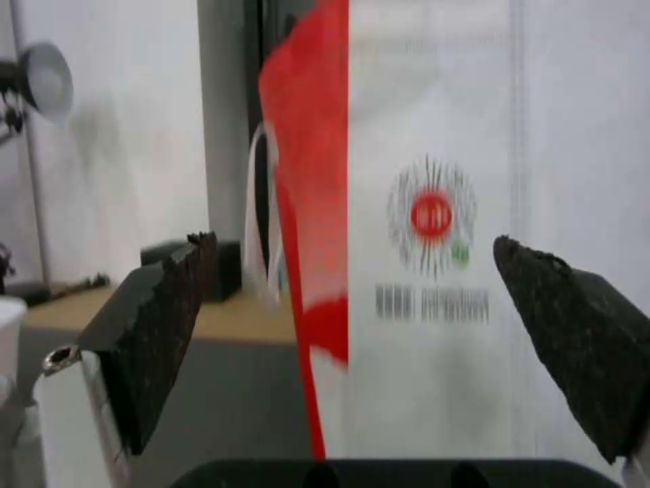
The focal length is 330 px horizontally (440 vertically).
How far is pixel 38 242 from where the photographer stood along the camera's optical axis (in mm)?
943

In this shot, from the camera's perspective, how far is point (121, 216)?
92.3cm

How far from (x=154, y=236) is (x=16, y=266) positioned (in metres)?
0.436

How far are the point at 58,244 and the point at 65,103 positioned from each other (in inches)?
14.07

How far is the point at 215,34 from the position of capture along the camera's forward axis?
2.947 ft

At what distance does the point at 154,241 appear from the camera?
91.4 cm

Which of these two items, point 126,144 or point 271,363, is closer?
point 271,363

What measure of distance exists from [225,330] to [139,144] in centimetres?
52.1

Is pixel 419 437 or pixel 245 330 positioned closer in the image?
pixel 419 437

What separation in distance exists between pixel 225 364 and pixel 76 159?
2.472 ft

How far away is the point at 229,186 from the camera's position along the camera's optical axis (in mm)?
987

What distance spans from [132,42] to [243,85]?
0.310 m

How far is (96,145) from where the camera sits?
0.913 m

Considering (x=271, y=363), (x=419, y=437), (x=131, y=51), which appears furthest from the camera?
(x=131, y=51)

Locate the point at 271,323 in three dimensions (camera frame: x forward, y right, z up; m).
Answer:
(0.664, -0.111, -0.120)

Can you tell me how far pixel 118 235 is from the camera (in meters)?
0.932

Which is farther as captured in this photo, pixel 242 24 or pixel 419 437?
pixel 242 24

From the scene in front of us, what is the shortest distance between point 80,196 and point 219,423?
0.827 metres

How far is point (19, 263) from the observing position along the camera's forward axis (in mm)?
956

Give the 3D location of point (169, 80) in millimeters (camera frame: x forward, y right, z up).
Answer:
(853, -407, 319)

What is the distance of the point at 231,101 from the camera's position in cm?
98.3

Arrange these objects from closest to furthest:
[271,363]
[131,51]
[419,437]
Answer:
[419,437]
[271,363]
[131,51]

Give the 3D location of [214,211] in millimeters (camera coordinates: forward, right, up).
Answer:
(913, -308, 68)
